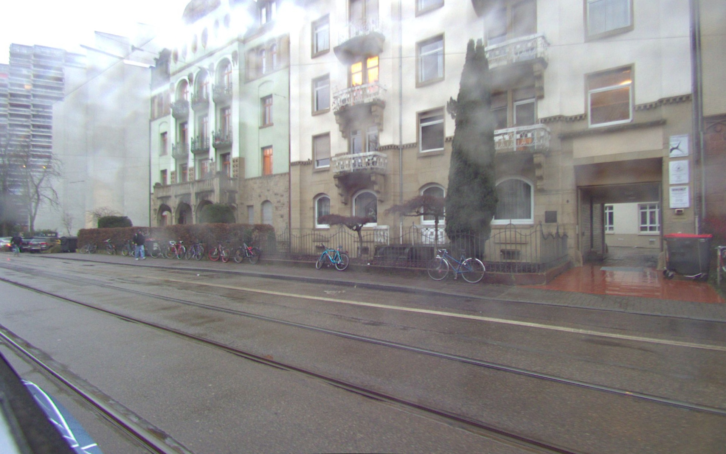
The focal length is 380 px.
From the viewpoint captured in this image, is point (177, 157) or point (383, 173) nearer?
point (383, 173)

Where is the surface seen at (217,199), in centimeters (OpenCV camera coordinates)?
(-973, -173, 2618)

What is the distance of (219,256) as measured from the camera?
1886 cm

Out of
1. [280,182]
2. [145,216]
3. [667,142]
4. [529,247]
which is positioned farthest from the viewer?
[145,216]

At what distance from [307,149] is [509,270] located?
1624 centimetres

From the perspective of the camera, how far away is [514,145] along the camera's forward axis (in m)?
14.8

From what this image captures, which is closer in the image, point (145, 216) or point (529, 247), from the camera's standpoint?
point (529, 247)

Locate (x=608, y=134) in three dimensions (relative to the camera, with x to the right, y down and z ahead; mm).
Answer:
(9276, -3262, 13930)

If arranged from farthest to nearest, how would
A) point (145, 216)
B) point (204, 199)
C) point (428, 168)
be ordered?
point (145, 216), point (204, 199), point (428, 168)

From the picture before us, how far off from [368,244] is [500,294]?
1122 cm

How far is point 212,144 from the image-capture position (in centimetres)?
2927

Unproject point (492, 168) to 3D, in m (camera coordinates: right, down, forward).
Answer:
(4.16, -1.70, 11.63)

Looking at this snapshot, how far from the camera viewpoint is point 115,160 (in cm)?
4659

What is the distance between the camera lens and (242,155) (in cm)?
2749

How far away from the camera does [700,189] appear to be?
1253cm

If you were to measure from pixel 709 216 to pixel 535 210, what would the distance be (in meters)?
5.24

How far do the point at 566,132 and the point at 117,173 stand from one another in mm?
49596

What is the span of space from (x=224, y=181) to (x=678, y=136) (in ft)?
79.8

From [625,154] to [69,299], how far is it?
1757cm

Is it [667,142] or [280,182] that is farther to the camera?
[280,182]

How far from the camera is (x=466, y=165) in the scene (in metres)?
11.7

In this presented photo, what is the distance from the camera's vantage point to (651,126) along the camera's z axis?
13126 mm

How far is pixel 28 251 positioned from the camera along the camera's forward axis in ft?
110
